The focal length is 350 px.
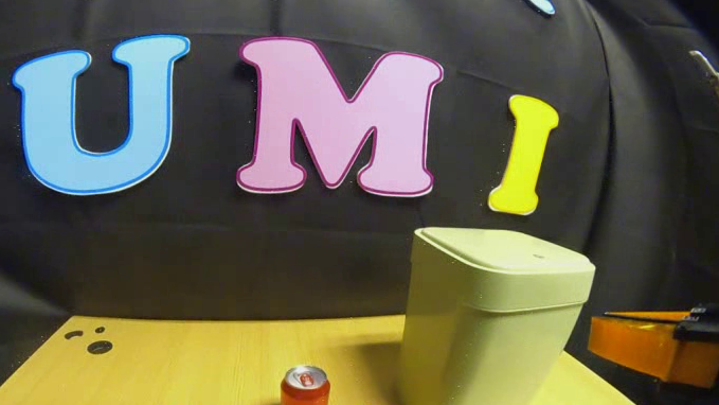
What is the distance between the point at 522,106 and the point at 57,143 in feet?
2.964

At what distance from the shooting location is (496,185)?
692 millimetres

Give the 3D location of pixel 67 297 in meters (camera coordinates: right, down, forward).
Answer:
(-0.615, 0.205, 0.496)

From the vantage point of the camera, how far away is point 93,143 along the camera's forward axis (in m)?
0.445

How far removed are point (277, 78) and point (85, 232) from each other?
0.477m

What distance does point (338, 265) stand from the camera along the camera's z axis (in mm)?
663

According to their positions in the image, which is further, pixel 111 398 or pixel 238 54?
pixel 238 54

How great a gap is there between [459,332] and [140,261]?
0.566 meters

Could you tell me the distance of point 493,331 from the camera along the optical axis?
30.3 cm

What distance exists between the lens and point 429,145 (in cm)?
63.4

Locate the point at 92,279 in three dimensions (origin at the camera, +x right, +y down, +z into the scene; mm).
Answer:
(-531, 156, 510)

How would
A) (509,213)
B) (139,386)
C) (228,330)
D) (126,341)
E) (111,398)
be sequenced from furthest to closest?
(509,213)
(228,330)
(126,341)
(139,386)
(111,398)

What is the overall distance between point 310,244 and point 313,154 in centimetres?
19.2

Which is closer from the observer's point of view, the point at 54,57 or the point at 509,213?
the point at 54,57

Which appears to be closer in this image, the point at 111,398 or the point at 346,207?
the point at 111,398

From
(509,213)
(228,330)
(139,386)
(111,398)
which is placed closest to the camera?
(111,398)

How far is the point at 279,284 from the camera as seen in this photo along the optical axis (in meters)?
0.635

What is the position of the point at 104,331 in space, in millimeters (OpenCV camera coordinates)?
(-519, 287, 503)

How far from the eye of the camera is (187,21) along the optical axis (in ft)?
1.508

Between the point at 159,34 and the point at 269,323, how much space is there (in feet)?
2.265

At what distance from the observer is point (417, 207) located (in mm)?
664

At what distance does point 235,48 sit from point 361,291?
58.7 centimetres

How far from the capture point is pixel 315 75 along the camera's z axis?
54.5cm
